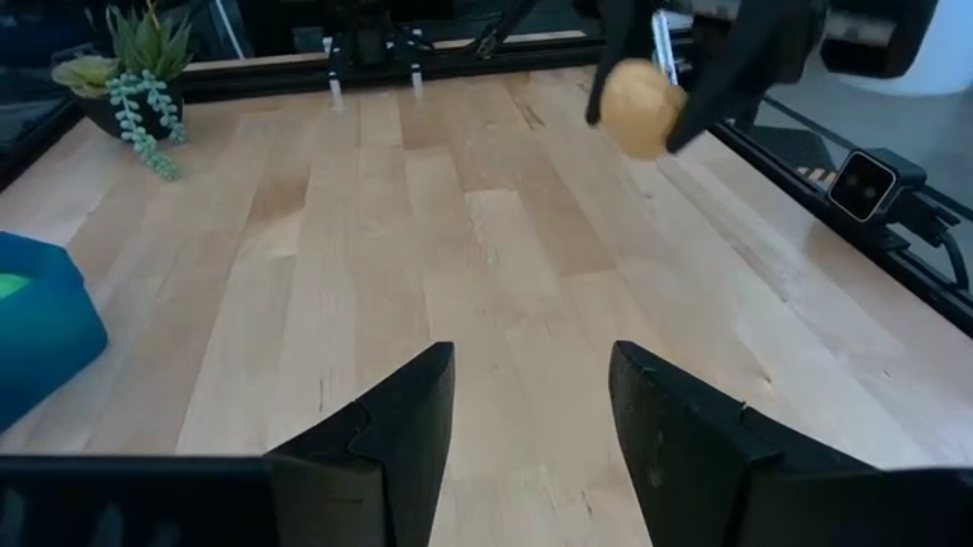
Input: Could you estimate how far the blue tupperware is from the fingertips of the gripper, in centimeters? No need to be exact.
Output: 30
